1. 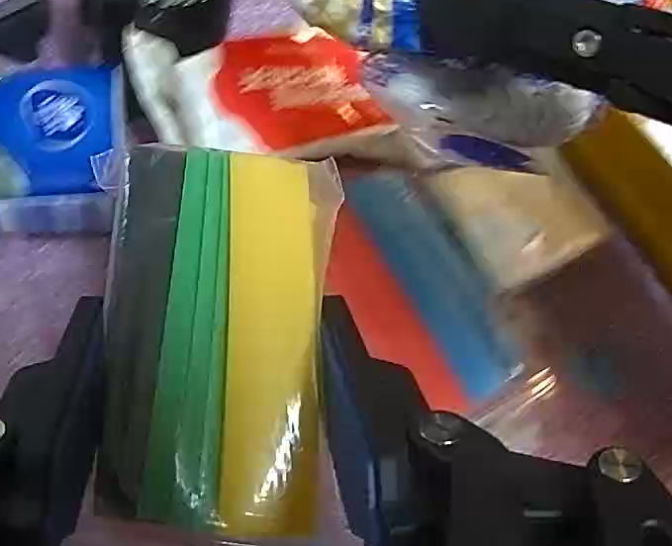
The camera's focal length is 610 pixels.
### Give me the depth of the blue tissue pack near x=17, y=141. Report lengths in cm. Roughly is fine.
15

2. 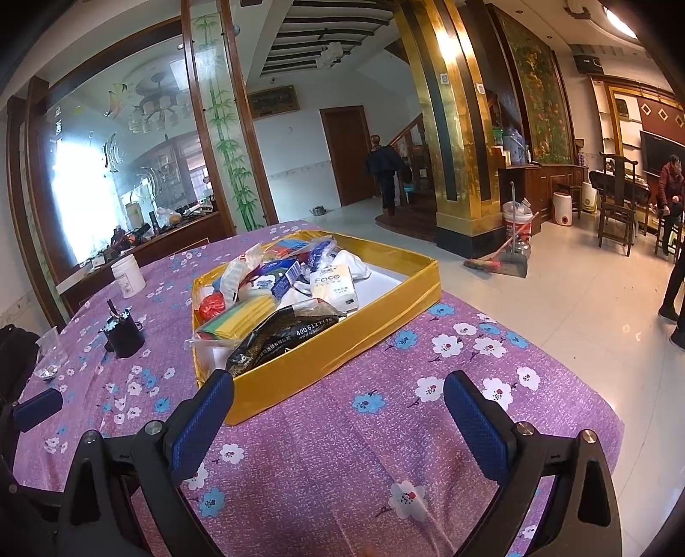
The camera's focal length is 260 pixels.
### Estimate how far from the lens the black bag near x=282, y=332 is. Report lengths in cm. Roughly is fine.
21

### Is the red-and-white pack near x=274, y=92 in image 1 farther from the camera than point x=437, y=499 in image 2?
yes

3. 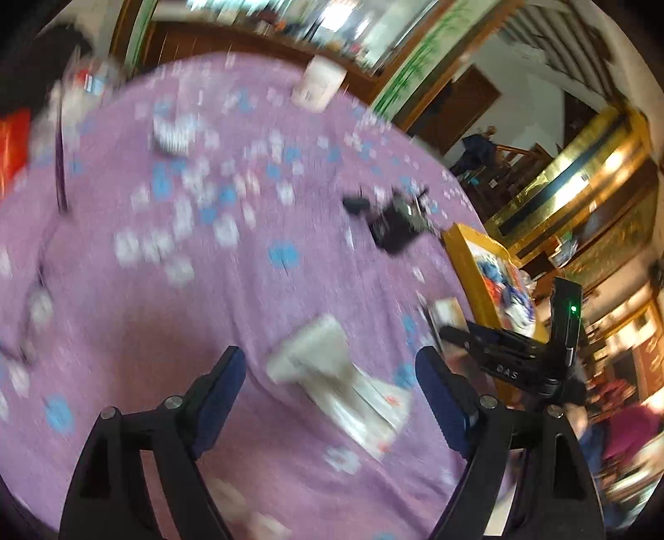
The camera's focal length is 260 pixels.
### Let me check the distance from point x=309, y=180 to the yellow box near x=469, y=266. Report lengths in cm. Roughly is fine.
27

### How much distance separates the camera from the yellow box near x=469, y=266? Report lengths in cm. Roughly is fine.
36

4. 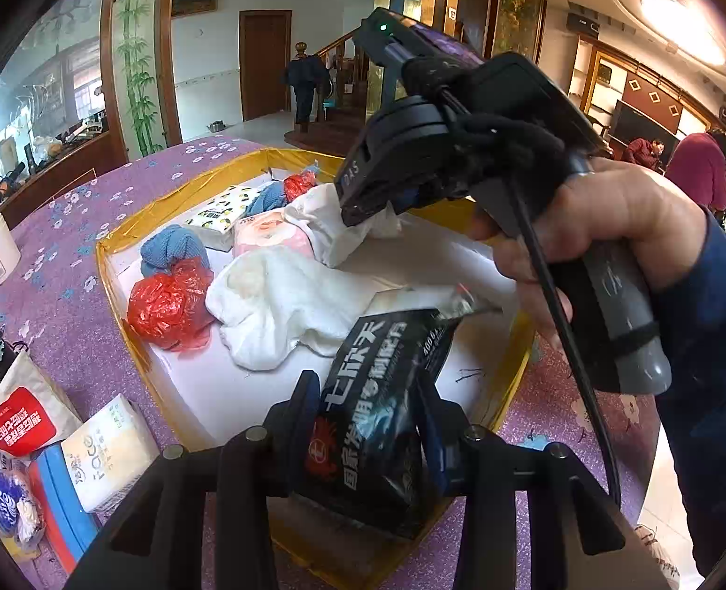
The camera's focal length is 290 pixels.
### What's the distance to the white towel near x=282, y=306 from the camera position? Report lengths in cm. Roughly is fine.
14

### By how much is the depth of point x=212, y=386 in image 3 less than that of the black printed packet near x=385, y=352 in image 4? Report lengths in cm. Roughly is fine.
3

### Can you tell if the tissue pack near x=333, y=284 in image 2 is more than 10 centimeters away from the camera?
yes

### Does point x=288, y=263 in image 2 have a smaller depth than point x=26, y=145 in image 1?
no

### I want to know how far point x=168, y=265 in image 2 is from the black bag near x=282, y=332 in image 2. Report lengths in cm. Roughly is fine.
73

